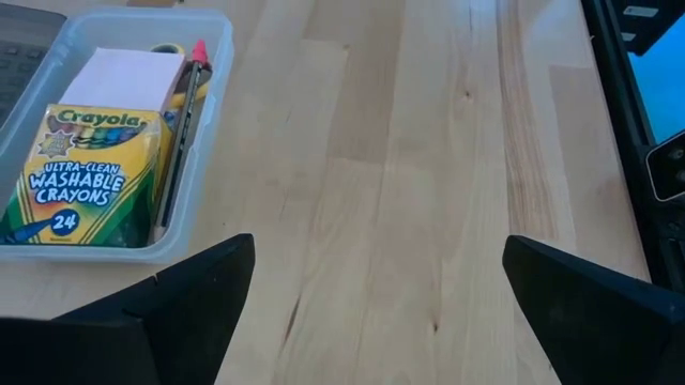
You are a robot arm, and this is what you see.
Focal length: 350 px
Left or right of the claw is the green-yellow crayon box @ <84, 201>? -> Left.
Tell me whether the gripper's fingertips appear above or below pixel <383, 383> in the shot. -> Above.
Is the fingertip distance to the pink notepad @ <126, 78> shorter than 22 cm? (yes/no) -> No.
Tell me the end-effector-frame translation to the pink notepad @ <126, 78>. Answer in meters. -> 0.188 m to the left, 0.050 m up, 0.197 m forward.
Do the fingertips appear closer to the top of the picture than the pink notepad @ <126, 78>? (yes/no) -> No.
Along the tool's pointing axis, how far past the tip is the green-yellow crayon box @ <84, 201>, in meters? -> 0.099 m.
